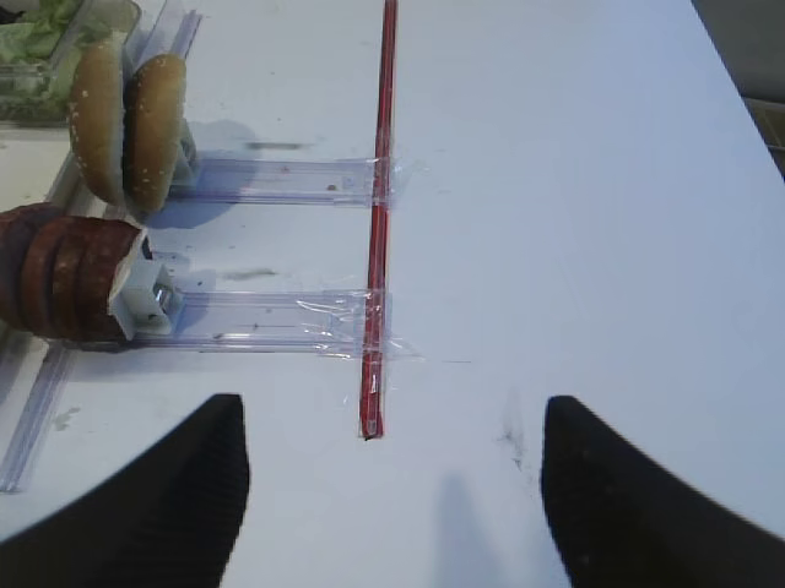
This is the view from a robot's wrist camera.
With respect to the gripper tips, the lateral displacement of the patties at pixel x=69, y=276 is one hundred fifty-two millimetres left.
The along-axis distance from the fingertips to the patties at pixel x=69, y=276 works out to one hundred sixty-five millimetres.
